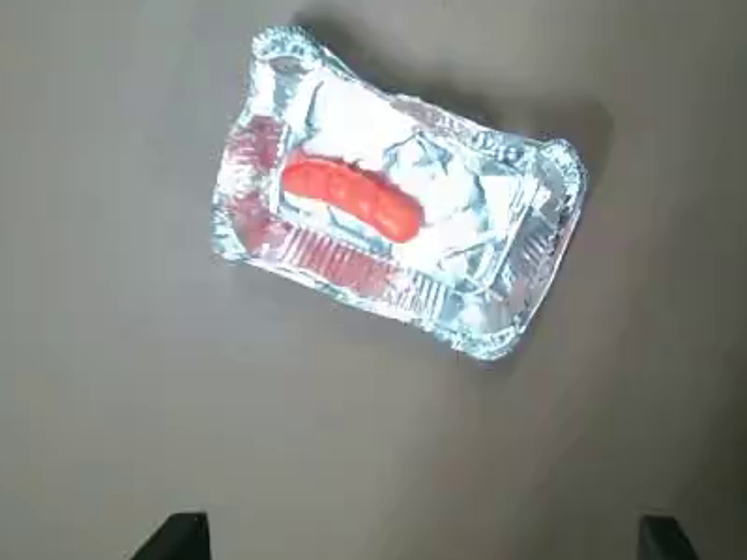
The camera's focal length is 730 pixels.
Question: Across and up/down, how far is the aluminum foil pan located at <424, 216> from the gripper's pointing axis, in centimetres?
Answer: Move 2.8 cm to the left and 5.8 cm up.

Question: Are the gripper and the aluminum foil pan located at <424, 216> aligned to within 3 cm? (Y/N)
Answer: N.

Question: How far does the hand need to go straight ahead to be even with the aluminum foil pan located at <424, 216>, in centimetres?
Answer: Looks like 36.1 cm.

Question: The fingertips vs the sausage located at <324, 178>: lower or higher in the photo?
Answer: In the photo, the fingertips appear lower than the sausage located at <324, 178>.

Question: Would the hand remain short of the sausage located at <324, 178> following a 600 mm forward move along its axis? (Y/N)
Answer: N.

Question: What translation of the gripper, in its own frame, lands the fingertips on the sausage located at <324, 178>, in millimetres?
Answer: The hand-frame displacement from the fingertips to the sausage located at <324, 178> is 95 mm to the left, 83 mm up and 350 mm forward.

